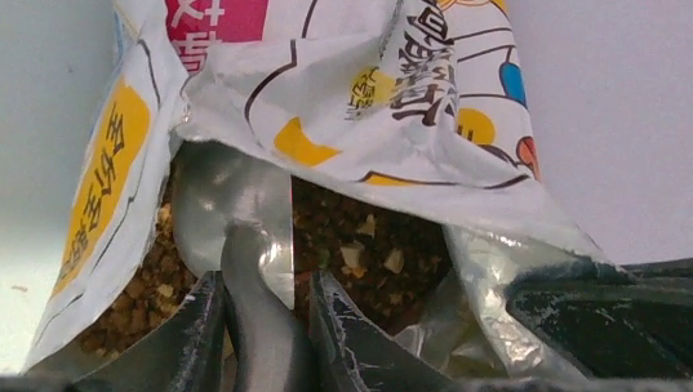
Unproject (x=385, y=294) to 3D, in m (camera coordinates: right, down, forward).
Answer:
(0.019, 0.050, 0.283)

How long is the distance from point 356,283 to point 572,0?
0.52 meters

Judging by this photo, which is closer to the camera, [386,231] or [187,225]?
[187,225]

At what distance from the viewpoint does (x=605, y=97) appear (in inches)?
25.53

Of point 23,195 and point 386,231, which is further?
point 386,231

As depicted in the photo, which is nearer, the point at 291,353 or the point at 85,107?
the point at 291,353

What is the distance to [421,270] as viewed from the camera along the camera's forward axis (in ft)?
0.95

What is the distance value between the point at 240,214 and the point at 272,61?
0.05 m

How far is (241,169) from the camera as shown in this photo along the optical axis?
165 millimetres

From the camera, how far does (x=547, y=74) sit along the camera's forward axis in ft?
2.23

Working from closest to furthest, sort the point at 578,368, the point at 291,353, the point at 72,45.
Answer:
the point at 291,353
the point at 578,368
the point at 72,45

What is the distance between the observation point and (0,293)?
0.23 meters

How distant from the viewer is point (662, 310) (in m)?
0.16

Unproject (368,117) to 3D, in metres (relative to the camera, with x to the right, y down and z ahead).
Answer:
(0.006, -0.025, 0.180)

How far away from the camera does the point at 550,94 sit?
67.9 cm

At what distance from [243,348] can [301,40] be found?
113mm

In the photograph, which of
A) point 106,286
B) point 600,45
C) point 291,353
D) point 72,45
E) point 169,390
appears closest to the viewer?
point 169,390

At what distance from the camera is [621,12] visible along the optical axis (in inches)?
24.94

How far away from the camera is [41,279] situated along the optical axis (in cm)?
24.3

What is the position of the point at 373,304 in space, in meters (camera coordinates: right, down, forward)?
(0.013, 0.055, 0.281)

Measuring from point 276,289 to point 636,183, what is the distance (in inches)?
23.46

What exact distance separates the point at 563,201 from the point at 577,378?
52.6cm
